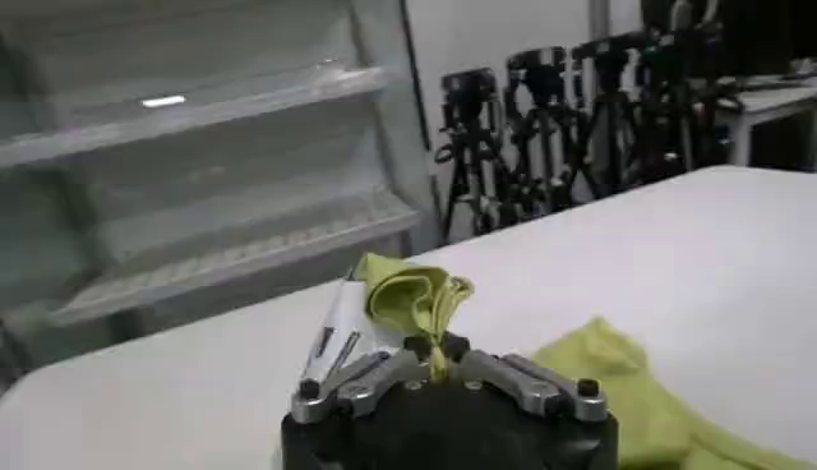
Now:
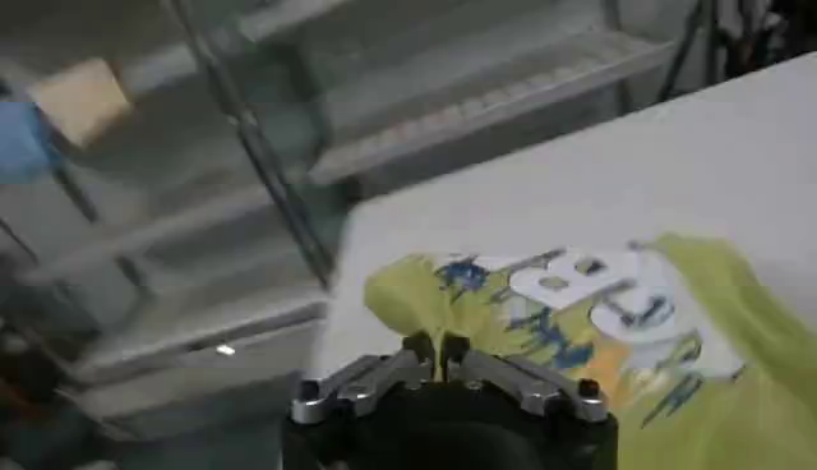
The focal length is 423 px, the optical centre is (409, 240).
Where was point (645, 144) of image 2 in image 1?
[321, 314]
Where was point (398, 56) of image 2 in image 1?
[193, 195]
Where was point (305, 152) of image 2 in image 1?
[58, 288]
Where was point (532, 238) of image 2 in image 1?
[167, 418]
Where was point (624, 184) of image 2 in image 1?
[279, 357]
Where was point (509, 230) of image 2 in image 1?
[154, 408]
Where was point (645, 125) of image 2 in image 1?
[333, 294]
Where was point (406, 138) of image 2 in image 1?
[176, 279]
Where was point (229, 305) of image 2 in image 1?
out of view
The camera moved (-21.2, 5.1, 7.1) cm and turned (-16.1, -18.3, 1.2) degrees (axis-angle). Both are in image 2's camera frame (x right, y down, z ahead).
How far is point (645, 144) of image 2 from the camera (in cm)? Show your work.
Same point in image 1: (321, 314)
Lens distortion: small
With the camera's turn undone = (321, 314) rotated by (16.1, 18.3, -1.2) degrees = (459, 193)
Parallax in x = 459 − 645 = -186 px
Pixels from centre = 459 − 409 = 50 px
Depth = (focal length × move right − pixels from centre × move ahead) ÷ parallax = (423 × (-21.2) − 50 × 7.1) ÷ (-186) = (-8967.6 − 355) ÷ (-186) = -9322.6 ÷ (-186) = 50.1 cm
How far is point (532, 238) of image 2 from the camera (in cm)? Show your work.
Same point in image 1: (167, 418)
Lens distortion: small
With the camera's turn undone = (167, 418) rotated by (16.1, 18.3, -1.2) degrees = (335, 280)
Parallax in x = 335 − 532 = -197 px
Pixels from centre = 335 − 409 = -74 px
Depth = (focal length × move right − pixels from centre × move ahead) ÷ parallax = (423 × (-21.2) − (-74) × 7.1) ÷ (-197) = (-8967.6 − (-525.4)) ÷ (-197) = -8442.2 ÷ (-197) = 42.9 cm
